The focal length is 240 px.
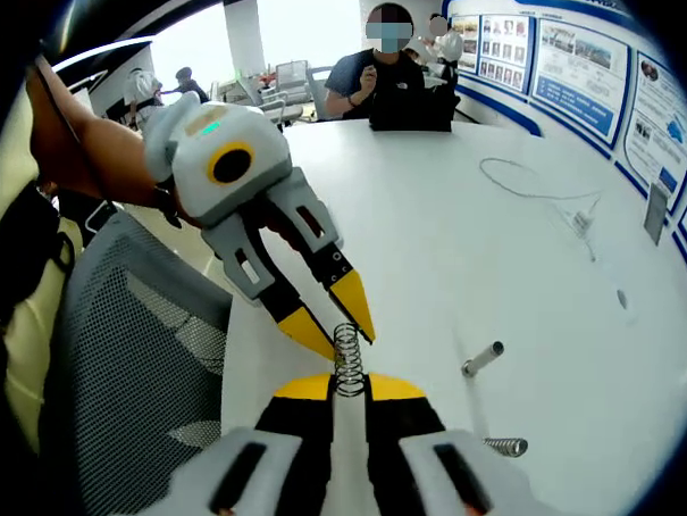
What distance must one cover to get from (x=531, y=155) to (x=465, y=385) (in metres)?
0.69

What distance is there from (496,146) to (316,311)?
640 millimetres

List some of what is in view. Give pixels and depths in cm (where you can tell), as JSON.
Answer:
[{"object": "spring", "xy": [348, 361]}, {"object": "mesh chair", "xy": [130, 343]}, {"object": "person", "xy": [398, 71], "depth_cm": 67.1}]

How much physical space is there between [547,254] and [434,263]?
19.8cm

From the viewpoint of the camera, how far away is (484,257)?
0.875 feet

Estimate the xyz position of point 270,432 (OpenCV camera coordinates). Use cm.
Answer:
(-2.2, 5.1, 5.4)

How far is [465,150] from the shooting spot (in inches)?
18.71

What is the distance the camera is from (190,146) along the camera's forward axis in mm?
89

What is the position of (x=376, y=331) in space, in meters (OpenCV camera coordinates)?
(0.031, 0.070, 0.219)

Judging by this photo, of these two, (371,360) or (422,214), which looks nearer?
(371,360)

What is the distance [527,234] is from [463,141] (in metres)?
0.35

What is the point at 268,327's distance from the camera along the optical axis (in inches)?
9.01

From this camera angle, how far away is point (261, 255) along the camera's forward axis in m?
0.14

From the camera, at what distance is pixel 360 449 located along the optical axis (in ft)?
0.48

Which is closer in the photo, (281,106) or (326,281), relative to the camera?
(326,281)

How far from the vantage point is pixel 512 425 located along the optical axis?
136 millimetres

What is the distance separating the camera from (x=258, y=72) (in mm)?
3085

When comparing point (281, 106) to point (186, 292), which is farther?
point (281, 106)
